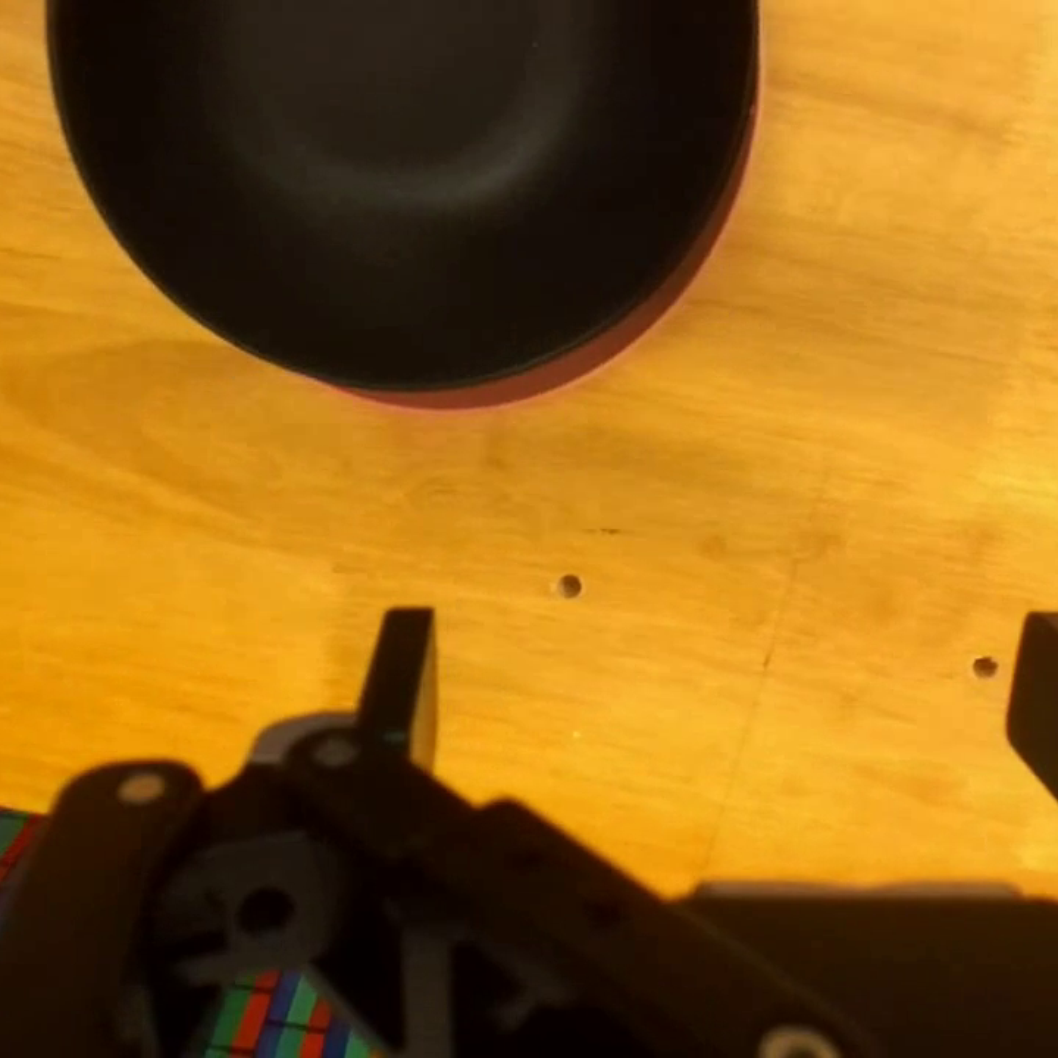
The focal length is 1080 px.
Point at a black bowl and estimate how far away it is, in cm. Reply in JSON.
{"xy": [416, 181], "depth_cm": 34.9}
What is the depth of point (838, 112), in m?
0.34
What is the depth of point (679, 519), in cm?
39.2
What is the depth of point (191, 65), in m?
0.32
